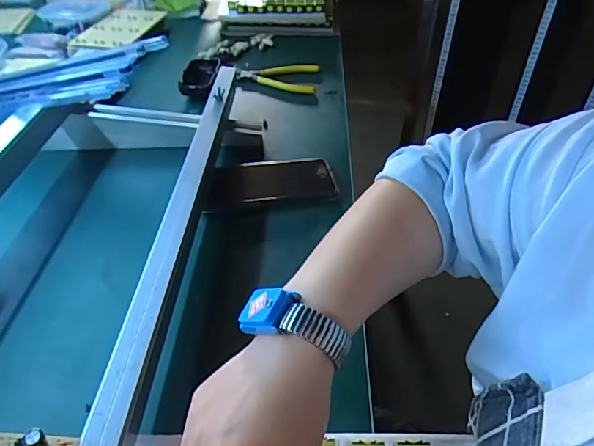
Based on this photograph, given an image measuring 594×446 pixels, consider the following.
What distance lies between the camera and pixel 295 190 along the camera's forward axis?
1.738ft

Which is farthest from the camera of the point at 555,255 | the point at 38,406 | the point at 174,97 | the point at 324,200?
the point at 174,97

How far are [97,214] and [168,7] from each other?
55.7cm

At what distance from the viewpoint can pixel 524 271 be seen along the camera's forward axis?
0.885ft

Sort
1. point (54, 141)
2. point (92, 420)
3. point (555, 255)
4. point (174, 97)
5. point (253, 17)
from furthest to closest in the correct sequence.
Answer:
point (253, 17)
point (174, 97)
point (54, 141)
point (92, 420)
point (555, 255)

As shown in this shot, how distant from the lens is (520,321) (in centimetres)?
27.9

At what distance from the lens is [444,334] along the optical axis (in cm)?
100.6

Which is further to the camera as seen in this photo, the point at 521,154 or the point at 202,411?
the point at 521,154

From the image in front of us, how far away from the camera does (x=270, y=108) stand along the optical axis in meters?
0.704

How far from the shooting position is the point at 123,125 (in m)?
0.589

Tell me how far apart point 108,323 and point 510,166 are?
1.130 feet

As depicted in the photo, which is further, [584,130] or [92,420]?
[92,420]

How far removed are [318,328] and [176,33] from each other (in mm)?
842

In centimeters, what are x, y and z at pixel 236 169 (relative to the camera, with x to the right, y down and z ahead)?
(-7.4, -6.5, 55.7)

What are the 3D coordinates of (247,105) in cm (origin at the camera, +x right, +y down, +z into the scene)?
(-7.6, -18.3, 71.2)

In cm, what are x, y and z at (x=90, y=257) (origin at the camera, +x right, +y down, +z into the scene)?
(-21.3, 3.6, 47.7)

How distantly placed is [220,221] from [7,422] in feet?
0.839

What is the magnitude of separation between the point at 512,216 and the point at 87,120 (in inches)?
20.22

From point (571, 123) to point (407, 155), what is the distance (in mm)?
113

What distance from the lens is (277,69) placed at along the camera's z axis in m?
0.782

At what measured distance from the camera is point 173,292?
14.86 inches

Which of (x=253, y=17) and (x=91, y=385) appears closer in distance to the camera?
(x=91, y=385)

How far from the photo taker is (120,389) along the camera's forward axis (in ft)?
0.955
